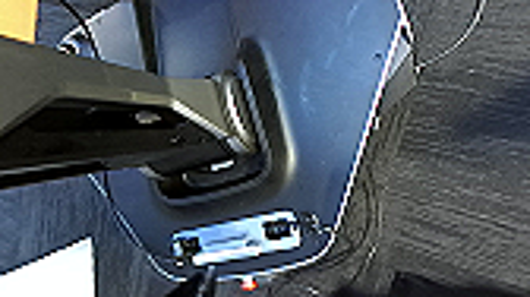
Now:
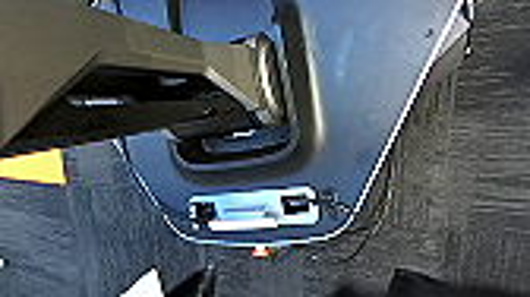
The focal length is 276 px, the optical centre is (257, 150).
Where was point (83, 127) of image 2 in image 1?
moved
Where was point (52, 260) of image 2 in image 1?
out of view
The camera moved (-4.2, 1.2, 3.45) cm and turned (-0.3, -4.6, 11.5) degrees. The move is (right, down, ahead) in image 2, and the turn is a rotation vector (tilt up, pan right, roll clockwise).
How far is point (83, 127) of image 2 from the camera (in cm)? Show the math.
Match in image 1: it moved, so can't triangulate
Depth: about 15.5 cm
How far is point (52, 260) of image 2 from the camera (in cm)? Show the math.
Match in image 1: out of view, so can't triangulate
Depth: about 121.4 cm
